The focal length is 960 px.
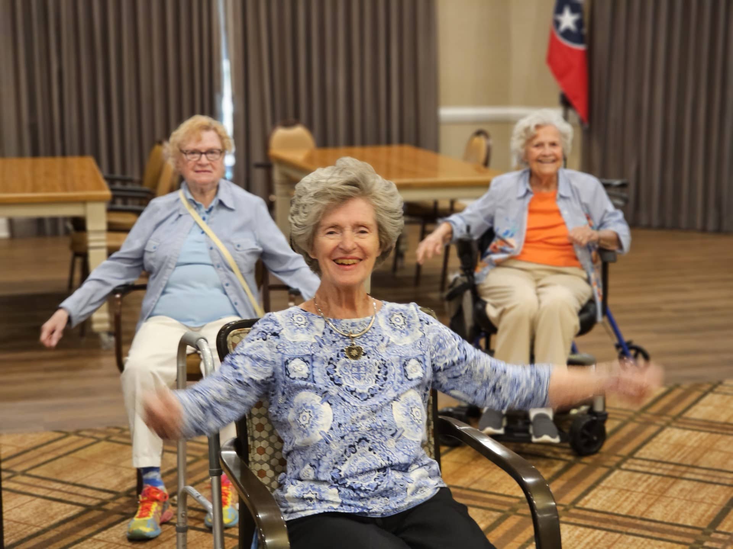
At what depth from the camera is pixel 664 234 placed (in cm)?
793

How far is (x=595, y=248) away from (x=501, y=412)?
708 millimetres

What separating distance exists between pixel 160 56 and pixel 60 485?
18.4ft

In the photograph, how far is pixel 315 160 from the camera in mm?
6188

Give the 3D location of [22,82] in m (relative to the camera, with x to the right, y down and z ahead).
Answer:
(-2.80, -1.56, 7.80)

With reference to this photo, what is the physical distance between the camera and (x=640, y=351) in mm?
4113

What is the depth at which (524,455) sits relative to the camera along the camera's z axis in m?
3.36

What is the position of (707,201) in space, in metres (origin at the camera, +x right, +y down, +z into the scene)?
(2.79, -0.60, 7.87)

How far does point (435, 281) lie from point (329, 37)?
3161 mm

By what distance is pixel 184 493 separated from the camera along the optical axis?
240 centimetres

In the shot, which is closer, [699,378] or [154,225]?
[154,225]

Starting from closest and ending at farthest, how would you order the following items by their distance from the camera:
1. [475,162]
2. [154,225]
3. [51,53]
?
[154,225] → [475,162] → [51,53]

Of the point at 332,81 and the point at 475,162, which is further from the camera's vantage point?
the point at 332,81

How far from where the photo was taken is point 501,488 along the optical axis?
10.1 feet

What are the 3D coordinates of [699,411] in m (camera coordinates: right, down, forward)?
(1.31, 0.54, 3.78)

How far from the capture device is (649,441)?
3475mm

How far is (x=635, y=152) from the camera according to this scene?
819 cm

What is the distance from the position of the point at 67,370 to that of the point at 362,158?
8.38ft

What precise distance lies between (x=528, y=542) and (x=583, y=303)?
1080mm

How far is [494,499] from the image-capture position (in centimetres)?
298

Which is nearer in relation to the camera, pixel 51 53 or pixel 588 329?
pixel 588 329

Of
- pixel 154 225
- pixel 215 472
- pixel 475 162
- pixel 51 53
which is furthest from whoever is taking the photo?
pixel 51 53

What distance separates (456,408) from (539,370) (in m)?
1.81
